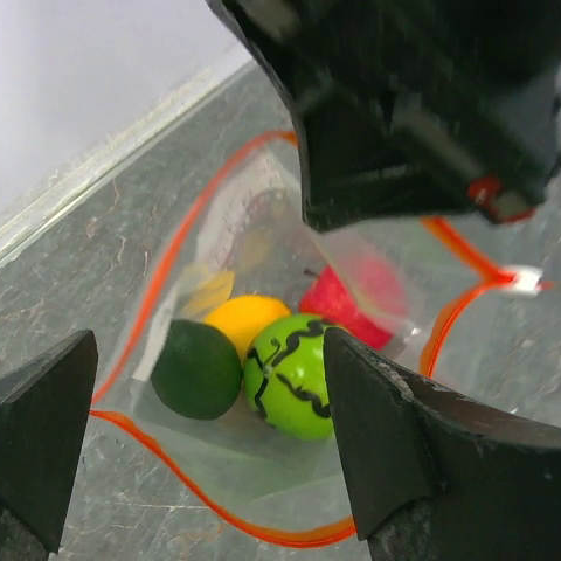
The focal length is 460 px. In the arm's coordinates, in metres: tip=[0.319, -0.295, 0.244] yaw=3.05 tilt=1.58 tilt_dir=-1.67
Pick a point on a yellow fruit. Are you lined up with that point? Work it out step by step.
Yellow fruit: at (240, 318)
Going straight down, the gripper lands at: (296, 509)
Gap right in the picture ≈ -0.017 m
Gap up in the picture ≈ 0.109 m
Picture right, in the arm's axes = (cos(yaw), sin(yaw)) = (cos(3.05), sin(3.05)) = (-0.996, 0.091)
Picture up, in the arm's axes = (-sin(yaw), cos(yaw)) = (-0.091, -0.996)
Move = gap right × picture right + gap up × picture up = -0.017 × (-0.996, 0.091) + 0.109 × (-0.091, -0.996) = (0.007, -0.110) m
Target = tip + move = (0.319, -0.295) + (0.007, -0.110) = (0.326, -0.405) m
Length of the move = √(0.007² + (-0.110)²) = 0.110 m
Lined up (within 0.02 m)? 0.110 ≥ 0.02, so no
